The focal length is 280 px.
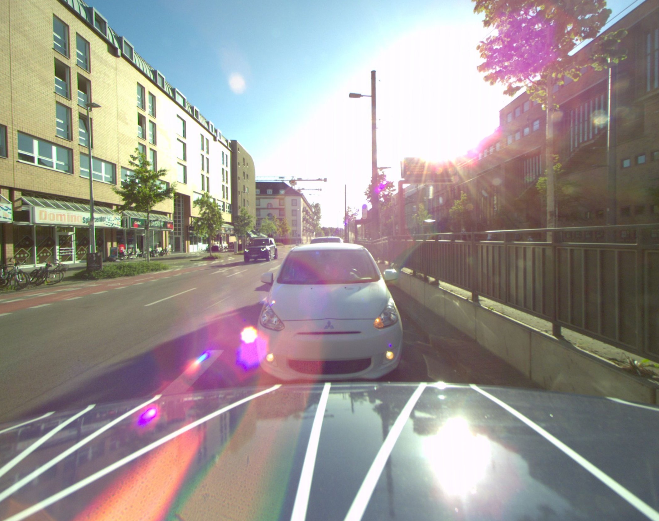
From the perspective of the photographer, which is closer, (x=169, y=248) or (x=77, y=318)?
(x=77, y=318)

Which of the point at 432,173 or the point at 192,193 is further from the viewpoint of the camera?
the point at 192,193

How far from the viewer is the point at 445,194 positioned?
214 feet

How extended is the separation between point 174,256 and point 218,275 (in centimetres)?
1950

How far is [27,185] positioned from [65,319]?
1553 cm

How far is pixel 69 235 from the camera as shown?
1972cm

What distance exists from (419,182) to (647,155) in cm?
2915

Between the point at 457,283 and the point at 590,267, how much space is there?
7.64ft

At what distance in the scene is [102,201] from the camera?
21331 millimetres

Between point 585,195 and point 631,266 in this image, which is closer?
point 631,266

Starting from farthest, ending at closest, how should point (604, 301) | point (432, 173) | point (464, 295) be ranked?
point (432, 173), point (464, 295), point (604, 301)

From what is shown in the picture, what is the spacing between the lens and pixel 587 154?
32101 millimetres

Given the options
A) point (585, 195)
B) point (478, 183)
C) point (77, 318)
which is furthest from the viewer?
point (478, 183)

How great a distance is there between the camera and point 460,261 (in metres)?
4.37

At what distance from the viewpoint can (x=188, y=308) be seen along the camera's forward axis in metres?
7.45

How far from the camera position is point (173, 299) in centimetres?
859

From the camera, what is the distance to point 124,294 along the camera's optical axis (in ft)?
32.6

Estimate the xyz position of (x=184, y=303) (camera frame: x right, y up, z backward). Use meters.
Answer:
(-4.15, -1.20, -8.14)

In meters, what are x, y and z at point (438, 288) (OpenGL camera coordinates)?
(1.96, -0.49, -5.14)

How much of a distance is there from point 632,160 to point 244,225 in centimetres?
3957

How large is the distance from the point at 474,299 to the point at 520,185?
47.4m

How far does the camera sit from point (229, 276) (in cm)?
1429

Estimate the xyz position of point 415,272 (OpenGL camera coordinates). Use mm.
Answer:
(1945, -260, -6447)
